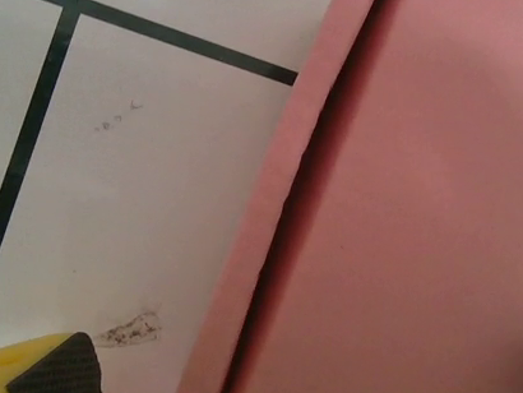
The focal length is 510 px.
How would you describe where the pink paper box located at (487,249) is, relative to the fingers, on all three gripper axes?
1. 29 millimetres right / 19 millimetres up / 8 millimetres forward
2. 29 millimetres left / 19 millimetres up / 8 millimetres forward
1.
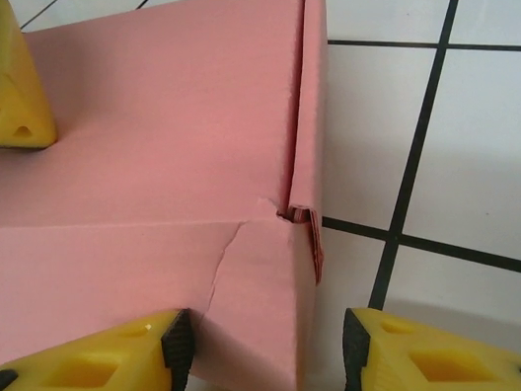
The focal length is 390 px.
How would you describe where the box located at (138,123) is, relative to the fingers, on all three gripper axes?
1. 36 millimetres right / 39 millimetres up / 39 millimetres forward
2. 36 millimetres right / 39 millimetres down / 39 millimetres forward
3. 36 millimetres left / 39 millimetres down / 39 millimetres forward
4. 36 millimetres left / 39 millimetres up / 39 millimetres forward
4.
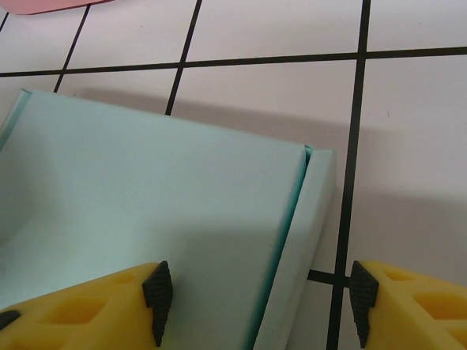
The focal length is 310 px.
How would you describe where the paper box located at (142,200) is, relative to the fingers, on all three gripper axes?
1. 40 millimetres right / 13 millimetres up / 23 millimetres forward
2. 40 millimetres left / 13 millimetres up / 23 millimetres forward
2.
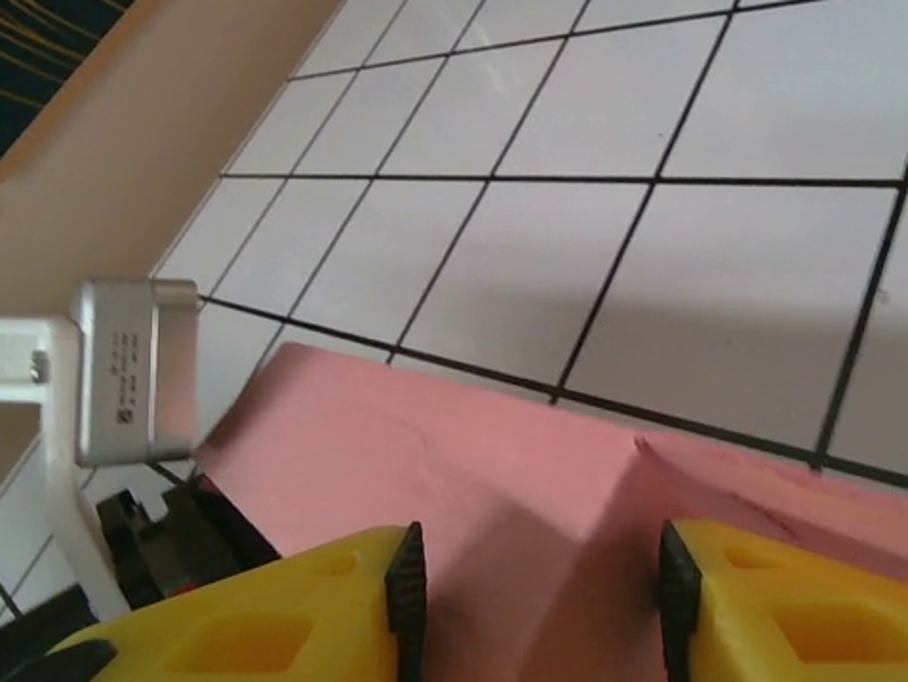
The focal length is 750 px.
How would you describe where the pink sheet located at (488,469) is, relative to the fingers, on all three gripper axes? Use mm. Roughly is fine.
7 millimetres left / 2 millimetres up / 15 millimetres forward
